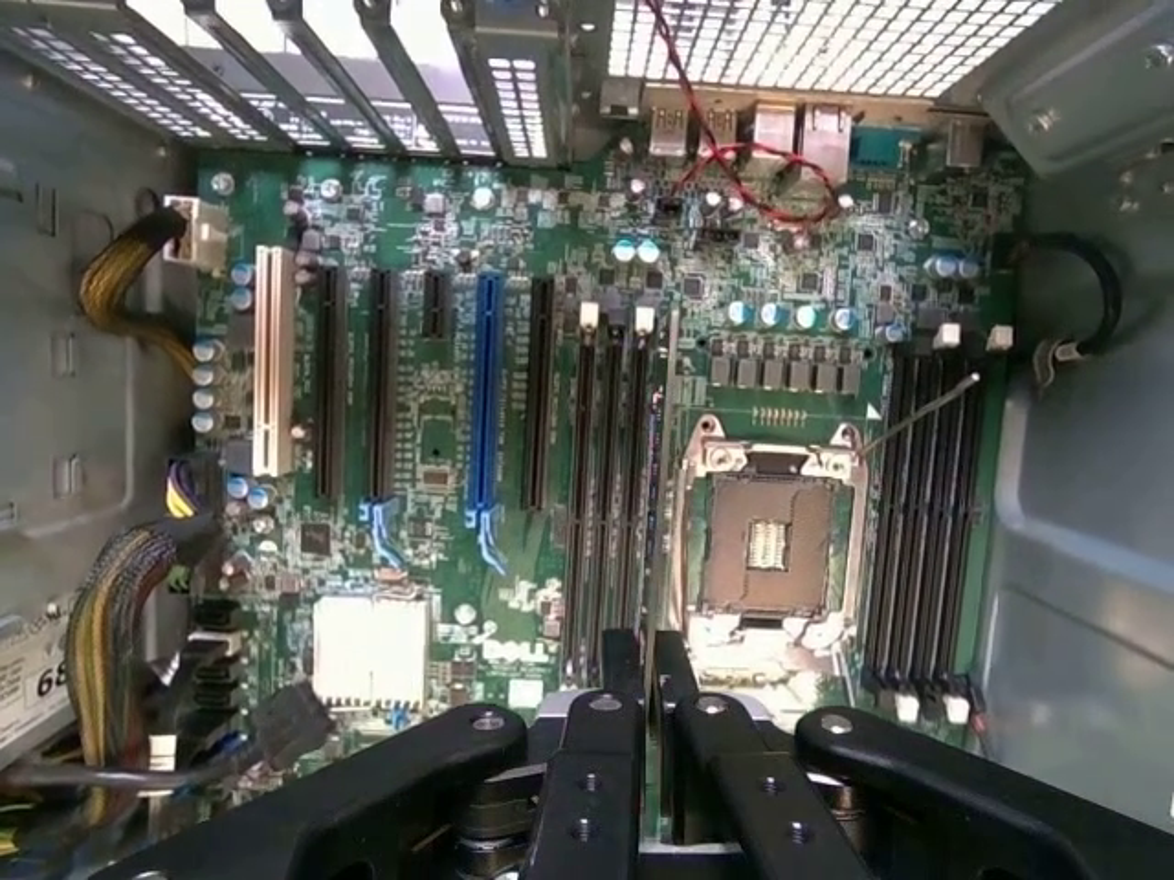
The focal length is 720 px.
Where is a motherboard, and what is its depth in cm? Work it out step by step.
Position in the image: (520, 413)
Edge pixels: (218, 463), (997, 432)
Size in pixels = √((997 − 218)² + (463 − 432)²) = 780 px
True size ≈ 31.1 cm
Distance from the camera = focal length × true size / size in pixels = 720 × 31.1 / 780 = 28.7 cm
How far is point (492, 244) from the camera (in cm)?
28.1
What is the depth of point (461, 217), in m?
0.281
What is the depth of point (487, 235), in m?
0.281
